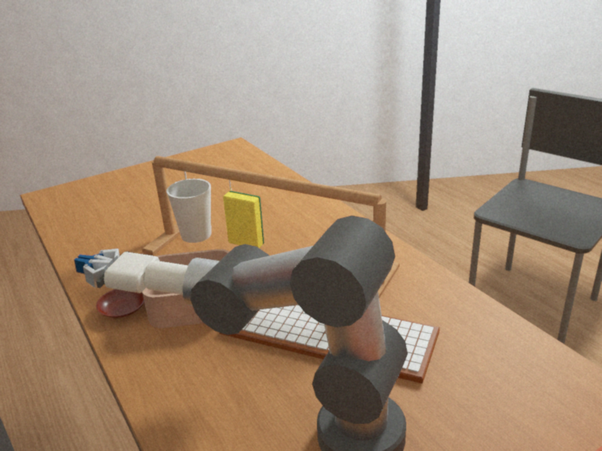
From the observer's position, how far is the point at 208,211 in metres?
1.224

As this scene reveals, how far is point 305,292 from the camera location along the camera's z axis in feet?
2.264

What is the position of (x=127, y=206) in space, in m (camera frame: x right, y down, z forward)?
(-0.434, -0.048, 1.502)

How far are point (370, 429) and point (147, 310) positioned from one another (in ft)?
1.556

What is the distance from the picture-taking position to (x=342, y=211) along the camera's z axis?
1.422 meters

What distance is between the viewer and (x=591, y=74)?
3385 mm

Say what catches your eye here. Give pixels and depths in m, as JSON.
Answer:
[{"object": "sponge", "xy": [244, 219], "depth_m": 1.193}, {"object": "bowl", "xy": [120, 303], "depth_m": 1.141}]

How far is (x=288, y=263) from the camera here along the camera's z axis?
74.5cm

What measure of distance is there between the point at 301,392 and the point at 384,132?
8.898 feet

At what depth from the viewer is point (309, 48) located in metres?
3.205

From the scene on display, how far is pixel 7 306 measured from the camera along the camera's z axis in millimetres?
2714

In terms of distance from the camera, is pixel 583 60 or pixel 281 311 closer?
pixel 281 311

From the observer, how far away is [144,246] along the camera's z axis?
130.3 cm

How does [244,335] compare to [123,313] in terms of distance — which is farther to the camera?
[123,313]

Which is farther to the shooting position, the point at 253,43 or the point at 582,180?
the point at 582,180

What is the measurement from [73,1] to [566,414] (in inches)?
117.28

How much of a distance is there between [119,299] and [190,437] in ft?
1.257

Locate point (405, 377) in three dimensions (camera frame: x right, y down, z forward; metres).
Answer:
(0.162, 0.237, 0.932)
